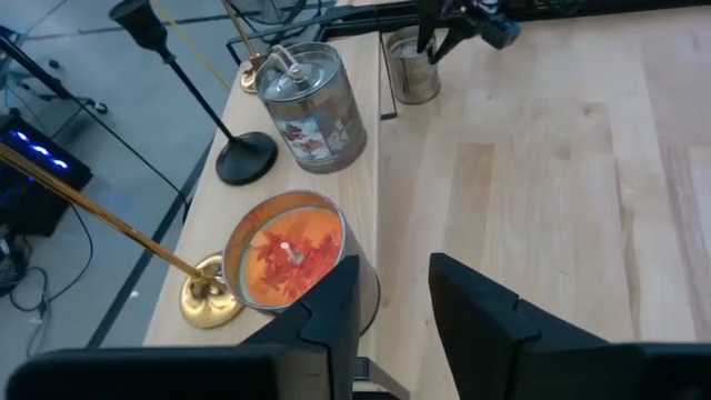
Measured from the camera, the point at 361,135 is 0.3 m away.
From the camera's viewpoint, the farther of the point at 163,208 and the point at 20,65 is the point at 20,65.
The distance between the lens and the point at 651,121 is 0.5 m.
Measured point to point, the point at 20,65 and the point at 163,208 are 1.9 m apart.
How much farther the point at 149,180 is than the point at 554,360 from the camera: 2.0 m.
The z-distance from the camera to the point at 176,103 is 2.4 m.
